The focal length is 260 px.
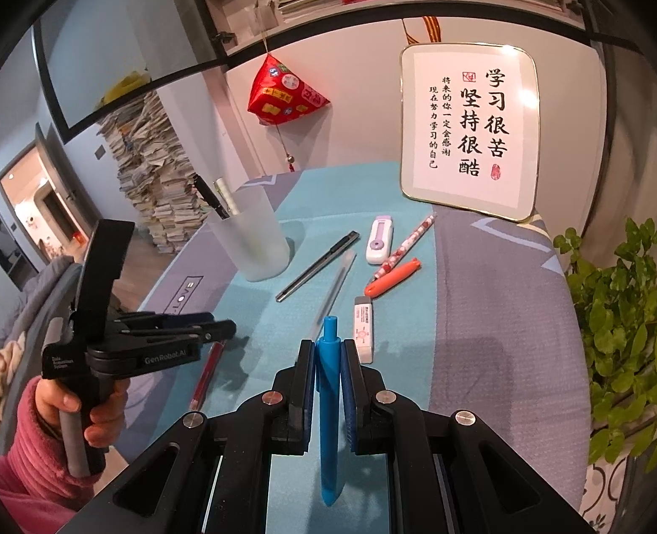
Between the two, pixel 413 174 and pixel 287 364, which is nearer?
pixel 287 364

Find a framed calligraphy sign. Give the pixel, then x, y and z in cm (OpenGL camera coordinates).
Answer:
(468, 131), at (17.9, 17.6, -26.7)

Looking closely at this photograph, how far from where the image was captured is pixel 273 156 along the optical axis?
0.766 metres

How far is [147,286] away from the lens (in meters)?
1.423

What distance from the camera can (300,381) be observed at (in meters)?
0.086

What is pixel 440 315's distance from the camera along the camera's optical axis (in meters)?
0.216

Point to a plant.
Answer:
(615, 313)

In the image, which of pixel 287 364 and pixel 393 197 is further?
pixel 393 197

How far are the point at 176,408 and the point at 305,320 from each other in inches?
6.66

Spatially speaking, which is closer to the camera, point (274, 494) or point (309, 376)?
point (309, 376)

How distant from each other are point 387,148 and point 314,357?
2.149 ft

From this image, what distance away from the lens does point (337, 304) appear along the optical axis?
258 mm

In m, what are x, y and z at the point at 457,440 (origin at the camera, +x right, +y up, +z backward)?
(0.037, -0.048, -0.055)

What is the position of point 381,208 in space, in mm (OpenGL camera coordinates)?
(74, 83, -356)

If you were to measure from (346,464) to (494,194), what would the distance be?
33.3 cm

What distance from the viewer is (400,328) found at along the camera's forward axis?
218 millimetres

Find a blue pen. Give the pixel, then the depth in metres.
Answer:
(329,330), 0.117 metres

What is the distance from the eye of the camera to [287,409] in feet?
0.246

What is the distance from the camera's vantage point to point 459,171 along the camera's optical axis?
0.966ft
